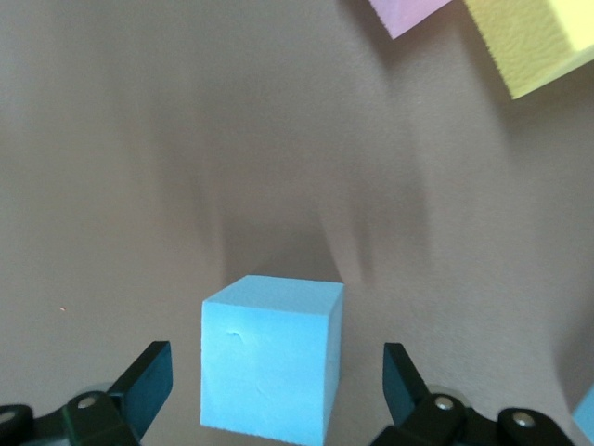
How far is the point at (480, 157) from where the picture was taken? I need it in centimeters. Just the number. 18.4
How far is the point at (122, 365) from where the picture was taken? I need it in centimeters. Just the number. 25.1
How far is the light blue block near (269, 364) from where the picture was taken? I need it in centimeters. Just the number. 15.9
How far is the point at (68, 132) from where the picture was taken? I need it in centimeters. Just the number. 24.4
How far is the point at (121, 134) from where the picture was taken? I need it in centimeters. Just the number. 23.4
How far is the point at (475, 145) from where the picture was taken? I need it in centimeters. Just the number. 18.4
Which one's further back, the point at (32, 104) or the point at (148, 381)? point at (32, 104)
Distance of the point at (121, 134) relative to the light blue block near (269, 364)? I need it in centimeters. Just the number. 17.6
